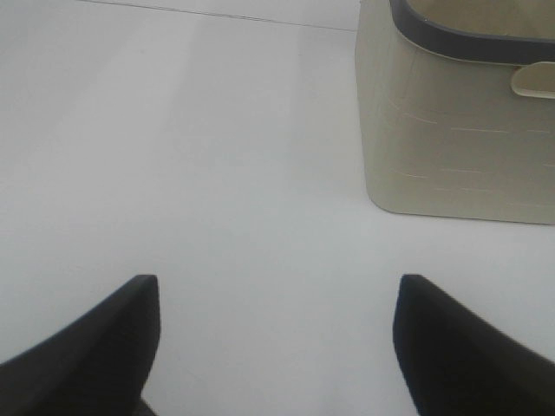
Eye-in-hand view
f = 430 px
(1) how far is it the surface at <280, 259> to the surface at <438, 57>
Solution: It comes to 22 cm.
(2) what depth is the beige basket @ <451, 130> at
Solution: 34 cm from the camera.
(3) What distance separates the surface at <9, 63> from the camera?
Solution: Roughly 56 cm from the viewpoint.
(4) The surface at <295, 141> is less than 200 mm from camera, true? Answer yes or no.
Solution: no
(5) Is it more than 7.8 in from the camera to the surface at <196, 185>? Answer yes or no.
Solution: yes
